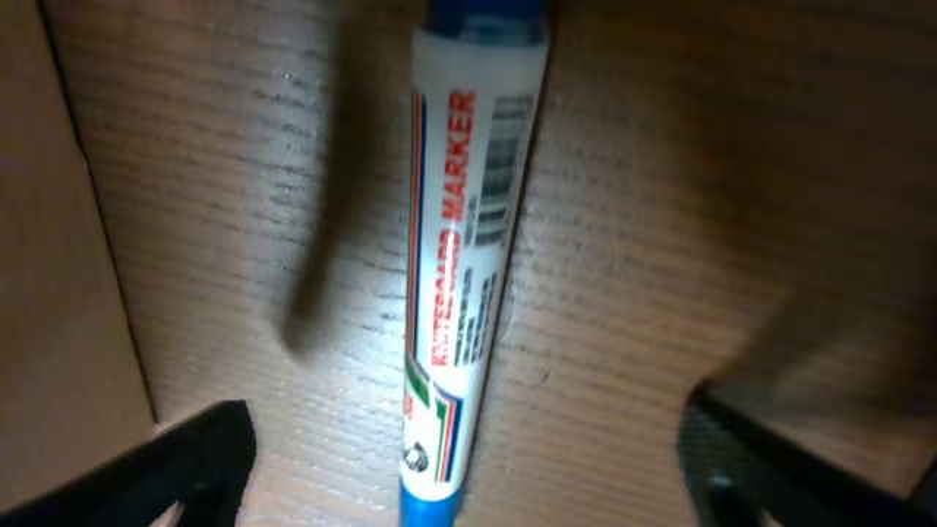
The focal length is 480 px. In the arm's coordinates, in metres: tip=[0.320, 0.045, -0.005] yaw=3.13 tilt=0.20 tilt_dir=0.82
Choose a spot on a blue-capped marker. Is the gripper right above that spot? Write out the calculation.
Blue-capped marker: at (479, 41)
Where the gripper would land: (463, 435)
Offset right in the image ~ 0.002 m
Offset up in the image ~ 0.073 m
Image right, in the arm's axes = (cos(yaw), sin(yaw)) = (cos(3.13), sin(3.13)) = (-1.000, 0.012)
Image up, in the arm's axes = (-sin(yaw), cos(yaw)) = (-0.012, -1.000)
Move = offset right * image right + offset up * image up = 0.002 * (-1.000, 0.012) + 0.073 * (-0.012, -1.000) = (-0.003, -0.073) m
New position = tip + move = (0.320, 0.045) + (-0.003, -0.073) = (0.317, -0.028) m
Distance to move = sqrt((-0.003)**2 + (-0.073)**2) = 0.073 m
Lined up (within 0.02 m)? 0.073 >= 0.02, so no
